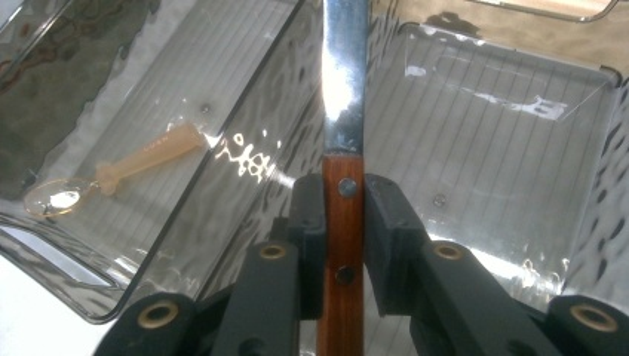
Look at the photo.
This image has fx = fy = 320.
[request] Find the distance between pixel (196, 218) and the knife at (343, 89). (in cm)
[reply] 10.8 cm
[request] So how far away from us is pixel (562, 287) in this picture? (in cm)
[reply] 17.4 cm
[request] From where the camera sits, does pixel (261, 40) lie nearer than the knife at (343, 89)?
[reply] No
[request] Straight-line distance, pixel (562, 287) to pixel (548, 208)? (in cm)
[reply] 4.5 cm
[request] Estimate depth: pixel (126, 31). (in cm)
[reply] 25.3 cm
